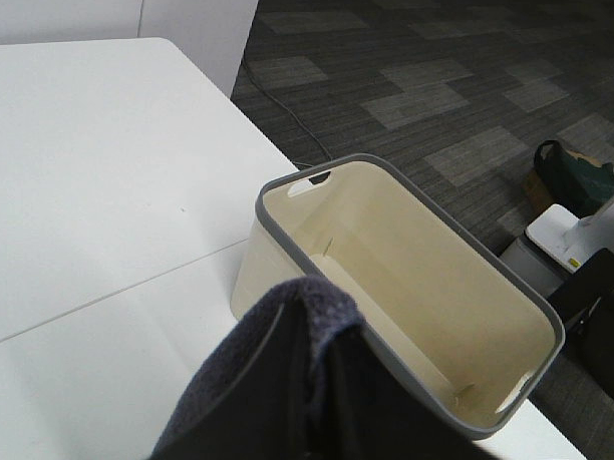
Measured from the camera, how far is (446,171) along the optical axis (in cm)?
266.9

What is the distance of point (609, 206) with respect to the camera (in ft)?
6.446

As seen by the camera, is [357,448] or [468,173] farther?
[468,173]

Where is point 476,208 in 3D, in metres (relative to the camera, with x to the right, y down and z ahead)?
(0.858, -0.108, 2.512)

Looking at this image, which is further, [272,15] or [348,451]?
[272,15]

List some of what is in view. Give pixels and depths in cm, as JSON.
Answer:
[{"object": "towel", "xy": [292, 319], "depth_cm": 10.6}]

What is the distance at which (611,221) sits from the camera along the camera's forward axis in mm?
1964

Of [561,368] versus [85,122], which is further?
[561,368]

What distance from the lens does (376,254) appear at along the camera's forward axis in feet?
2.569

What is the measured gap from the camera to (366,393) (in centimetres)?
7.9

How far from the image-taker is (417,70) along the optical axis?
136.73 inches

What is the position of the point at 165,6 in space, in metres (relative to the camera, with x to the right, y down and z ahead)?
(-0.342, -0.540, 1.183)

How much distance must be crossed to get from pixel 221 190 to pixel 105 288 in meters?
0.278

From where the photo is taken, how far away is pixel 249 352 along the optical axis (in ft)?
0.421

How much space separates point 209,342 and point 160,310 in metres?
0.080

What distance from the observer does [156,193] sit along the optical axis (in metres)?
0.817

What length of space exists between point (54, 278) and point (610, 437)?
2.043 meters

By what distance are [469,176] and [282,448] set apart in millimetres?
2802
